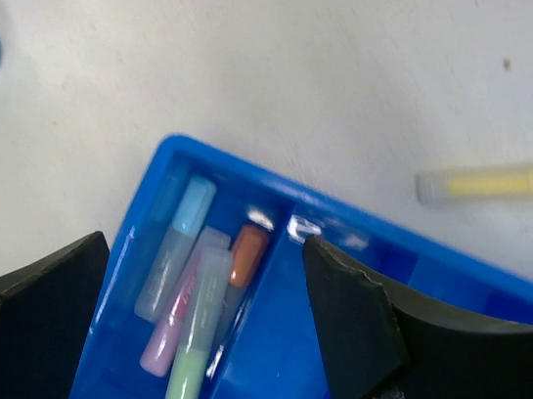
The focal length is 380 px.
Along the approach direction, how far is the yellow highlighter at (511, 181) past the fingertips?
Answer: That'd be 10.5cm.
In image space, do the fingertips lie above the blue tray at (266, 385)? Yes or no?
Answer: Yes.
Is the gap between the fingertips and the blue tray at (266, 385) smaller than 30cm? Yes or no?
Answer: Yes
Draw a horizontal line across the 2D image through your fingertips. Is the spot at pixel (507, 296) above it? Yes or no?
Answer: No.
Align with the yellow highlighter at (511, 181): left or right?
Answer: My answer: right.
